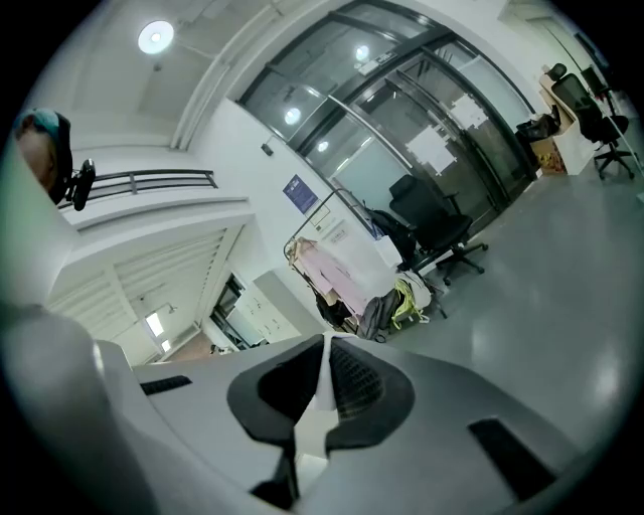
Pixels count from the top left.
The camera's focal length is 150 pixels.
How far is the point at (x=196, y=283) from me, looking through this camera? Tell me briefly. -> The camera is separated from the point at (x=196, y=283) by 2920 millimeters.
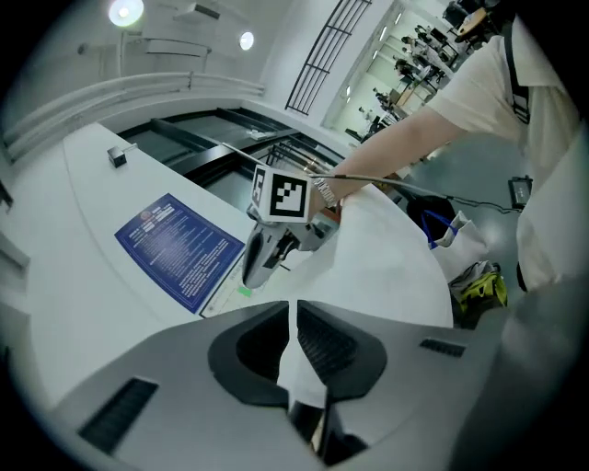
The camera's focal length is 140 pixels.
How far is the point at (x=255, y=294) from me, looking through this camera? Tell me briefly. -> The camera is separated from the point at (x=255, y=294) by 441 millimeters.
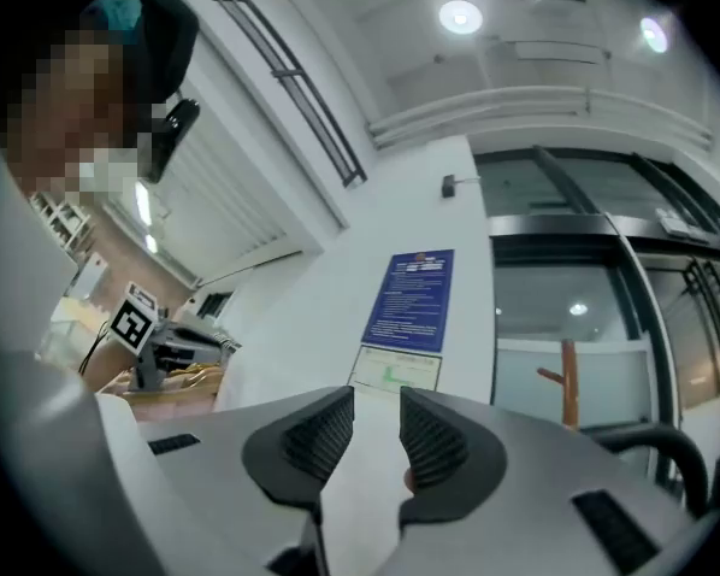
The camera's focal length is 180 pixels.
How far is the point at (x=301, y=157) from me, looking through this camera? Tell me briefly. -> The camera is separated from the point at (x=301, y=157) by 1078 millimeters.
